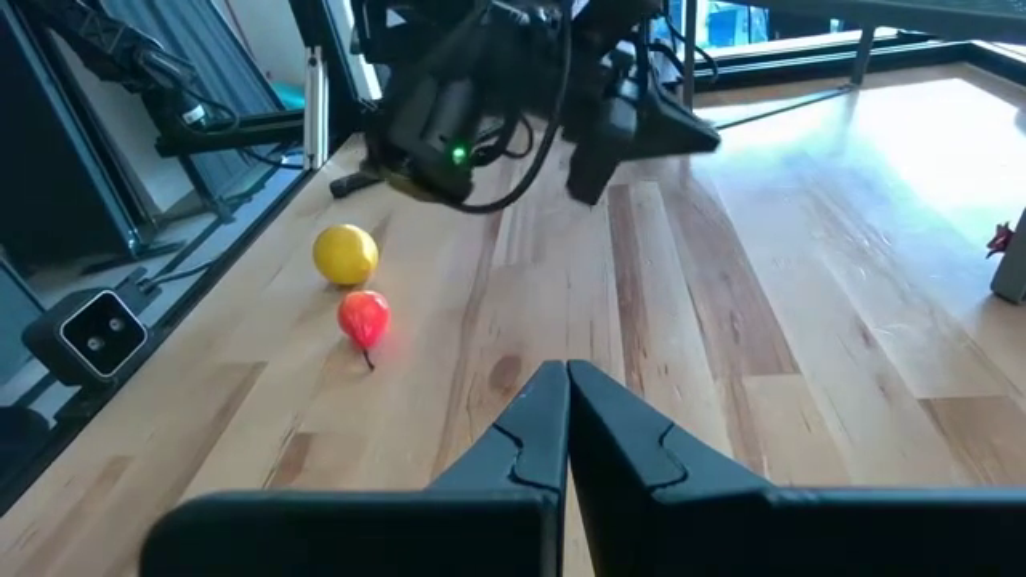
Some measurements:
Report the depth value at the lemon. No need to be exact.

About 366 mm

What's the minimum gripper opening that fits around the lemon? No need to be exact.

About 45 mm

